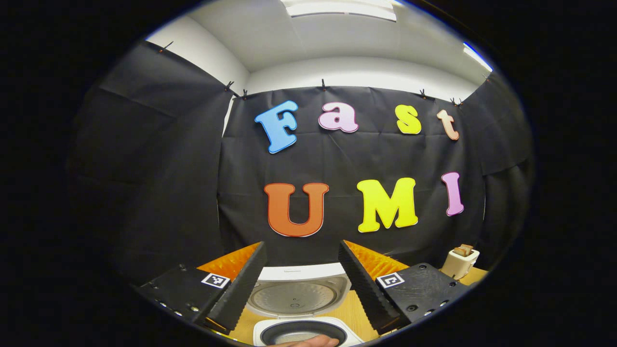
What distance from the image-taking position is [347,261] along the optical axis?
0.382ft

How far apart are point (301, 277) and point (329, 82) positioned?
1.267 meters

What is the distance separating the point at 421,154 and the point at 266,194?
0.957 metres

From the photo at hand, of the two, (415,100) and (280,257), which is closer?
(280,257)

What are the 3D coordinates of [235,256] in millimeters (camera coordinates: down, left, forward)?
(77, 62, 103)

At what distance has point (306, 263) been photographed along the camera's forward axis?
67.6cm

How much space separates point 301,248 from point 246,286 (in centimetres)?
71.1

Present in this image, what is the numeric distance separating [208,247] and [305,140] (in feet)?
2.819

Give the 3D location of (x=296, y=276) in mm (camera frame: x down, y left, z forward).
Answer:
(189, 21, 204)

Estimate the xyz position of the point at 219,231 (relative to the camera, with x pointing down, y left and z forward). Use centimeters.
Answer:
(34.4, 48.8, 68.8)

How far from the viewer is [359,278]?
0.081 metres

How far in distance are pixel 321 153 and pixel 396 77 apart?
1.203 metres

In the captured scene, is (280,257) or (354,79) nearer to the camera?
(280,257)

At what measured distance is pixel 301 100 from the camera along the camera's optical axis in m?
0.902

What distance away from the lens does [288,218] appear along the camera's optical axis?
2.463 feet

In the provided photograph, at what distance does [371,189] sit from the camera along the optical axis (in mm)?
763

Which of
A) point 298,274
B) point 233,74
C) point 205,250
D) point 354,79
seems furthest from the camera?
point 233,74

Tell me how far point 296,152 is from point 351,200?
0.418 metres

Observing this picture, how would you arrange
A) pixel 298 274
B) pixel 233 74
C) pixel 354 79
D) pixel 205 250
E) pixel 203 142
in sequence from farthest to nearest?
pixel 233 74, pixel 354 79, pixel 203 142, pixel 205 250, pixel 298 274

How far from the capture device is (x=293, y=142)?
2.782 ft

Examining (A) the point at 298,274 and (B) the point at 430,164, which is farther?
(B) the point at 430,164

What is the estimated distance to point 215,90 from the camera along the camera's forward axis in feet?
2.289

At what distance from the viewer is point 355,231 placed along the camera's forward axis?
713mm
